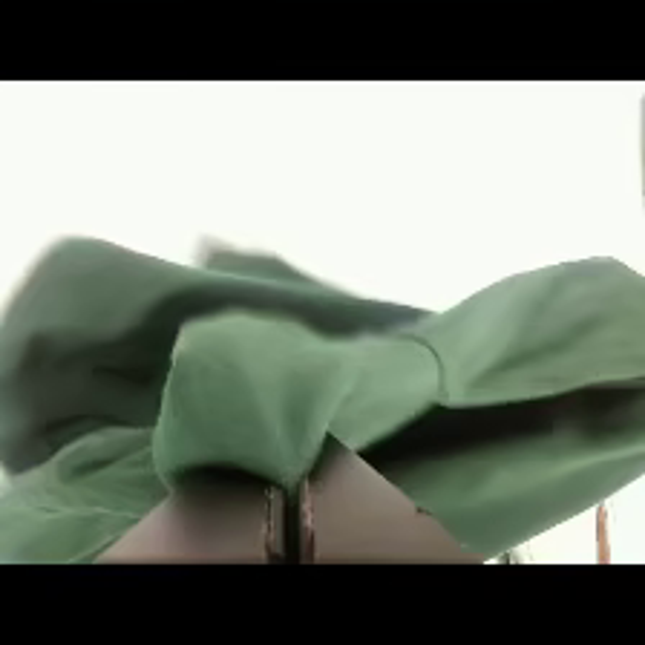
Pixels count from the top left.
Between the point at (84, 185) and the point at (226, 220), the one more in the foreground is the point at (84, 185).
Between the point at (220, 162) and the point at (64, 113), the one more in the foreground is the point at (64, 113).
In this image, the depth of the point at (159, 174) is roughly 42 centimeters.
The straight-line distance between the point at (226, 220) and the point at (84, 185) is 11 centimeters.
